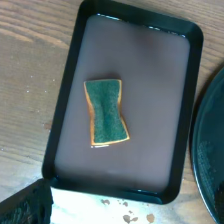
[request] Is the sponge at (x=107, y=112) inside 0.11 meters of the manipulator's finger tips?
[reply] no
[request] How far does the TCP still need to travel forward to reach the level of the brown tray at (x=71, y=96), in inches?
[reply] About 8.8 inches.
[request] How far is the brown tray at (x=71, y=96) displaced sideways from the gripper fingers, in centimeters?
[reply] Approximately 9.3 centimeters to the left.
